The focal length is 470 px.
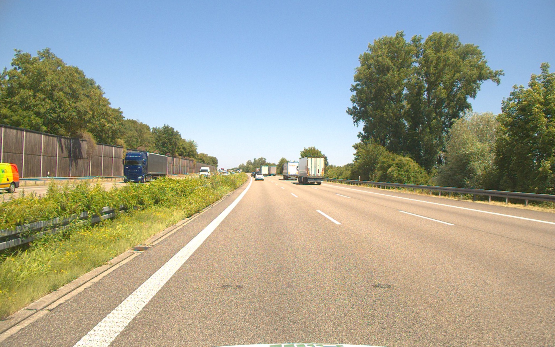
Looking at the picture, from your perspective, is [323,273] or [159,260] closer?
[323,273]

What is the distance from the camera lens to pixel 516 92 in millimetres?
29180

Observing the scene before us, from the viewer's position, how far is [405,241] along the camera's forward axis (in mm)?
11199

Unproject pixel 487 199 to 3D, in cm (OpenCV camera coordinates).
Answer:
(1280, 173, 2908)

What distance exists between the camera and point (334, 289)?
20.8 feet

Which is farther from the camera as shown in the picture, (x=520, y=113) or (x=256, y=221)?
(x=520, y=113)

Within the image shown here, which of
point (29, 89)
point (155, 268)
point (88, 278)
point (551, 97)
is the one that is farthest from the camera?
point (29, 89)

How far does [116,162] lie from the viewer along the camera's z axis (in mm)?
77144

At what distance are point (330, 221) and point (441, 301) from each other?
33.2 ft

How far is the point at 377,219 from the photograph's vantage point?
16.6 meters

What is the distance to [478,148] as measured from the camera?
3681cm

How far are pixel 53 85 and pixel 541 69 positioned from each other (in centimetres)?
4882

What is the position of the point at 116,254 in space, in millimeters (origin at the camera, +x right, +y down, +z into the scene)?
(-3059, 1483, 8614)

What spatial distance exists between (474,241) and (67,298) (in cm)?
918

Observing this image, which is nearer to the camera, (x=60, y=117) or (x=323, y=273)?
(x=323, y=273)

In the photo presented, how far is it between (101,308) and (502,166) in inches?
1271

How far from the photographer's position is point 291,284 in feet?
21.6

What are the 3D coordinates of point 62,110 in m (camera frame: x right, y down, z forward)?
(-25.80, -6.72, 54.76)

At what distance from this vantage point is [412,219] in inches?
673

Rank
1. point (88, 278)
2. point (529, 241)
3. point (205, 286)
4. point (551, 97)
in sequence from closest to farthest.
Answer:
1. point (205, 286)
2. point (88, 278)
3. point (529, 241)
4. point (551, 97)

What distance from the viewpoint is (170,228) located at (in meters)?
13.7

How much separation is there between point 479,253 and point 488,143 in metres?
31.5

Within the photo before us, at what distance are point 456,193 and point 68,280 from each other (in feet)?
120
